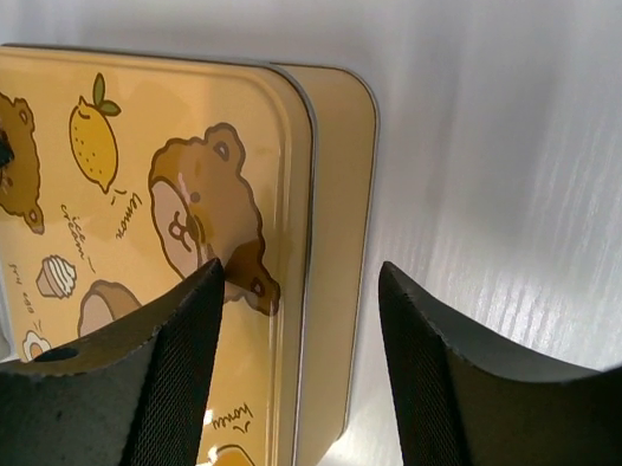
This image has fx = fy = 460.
<question>From where this photo was taken, how far away is the spot at x=480, y=271?</question>
<answer>It's 169 millimetres away.</answer>
<question>I'd like the distance from the camera to the spot at x=121, y=89.</question>
<answer>I'd say 153 millimetres.</answer>
<question>Depth to the spot at x=374, y=39, please.</question>
<answer>164 millimetres, roughly.</answer>
<question>Could you estimate how far the spot at x=270, y=364 is from the camera?</question>
<answer>154 millimetres.</answer>
<question>Out of the spot at x=2, y=208 and the spot at x=533, y=279, which is closer in?</question>
<answer>The spot at x=533, y=279 is nearer.</answer>
<question>Camera distance of the spot at x=577, y=343?</question>
<answer>Somewhere near 158 millimetres.</answer>
<question>Report the point-to-point distance between the spot at x=270, y=364 and the spot at x=480, y=271.</question>
<answer>Just about 82 millimetres.</answer>
